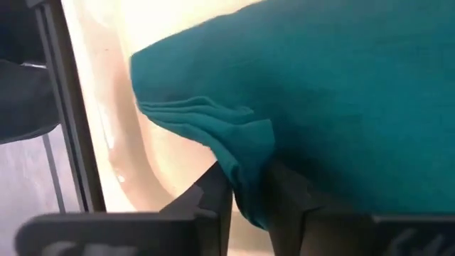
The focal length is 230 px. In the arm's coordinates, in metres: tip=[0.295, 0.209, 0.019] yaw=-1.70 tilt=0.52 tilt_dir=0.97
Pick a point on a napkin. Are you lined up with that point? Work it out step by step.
Napkin: at (341, 92)
Where the gripper would land: (249, 166)
Error right in the picture ≈ 0.037 m
Error up in the picture ≈ 0.035 m
Picture right, in the arm's axes = (cos(yaw), sin(yaw)) = (cos(-1.70), sin(-1.70)) = (-0.129, -0.992)
Picture up, in the arm's axes = (-sin(yaw), cos(yaw)) = (0.992, -0.129)
Move = error right × picture right + error up × picture up = 0.037 × (-0.129, -0.992) + 0.035 × (0.992, -0.129) = (0.030, -0.041) m
Target = tip + move = (0.295, 0.209) + (0.030, -0.041) = (0.325, 0.168) m
Length of the move = √(0.030² + (-0.041)²) = 0.051 m
Lined up (within 0.02 m)? 0.051 ≥ 0.02, so no
